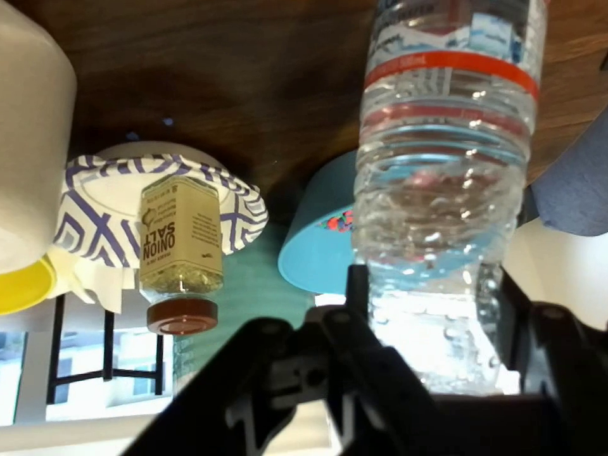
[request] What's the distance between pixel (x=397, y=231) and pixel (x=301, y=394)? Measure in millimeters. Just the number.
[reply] 62
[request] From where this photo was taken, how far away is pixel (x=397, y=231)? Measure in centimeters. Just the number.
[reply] 15.2
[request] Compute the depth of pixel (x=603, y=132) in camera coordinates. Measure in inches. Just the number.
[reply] 36.6
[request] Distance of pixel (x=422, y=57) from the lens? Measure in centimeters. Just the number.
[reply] 15.0
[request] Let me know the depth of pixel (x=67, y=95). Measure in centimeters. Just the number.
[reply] 23.7
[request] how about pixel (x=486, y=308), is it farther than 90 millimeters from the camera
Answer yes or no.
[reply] yes
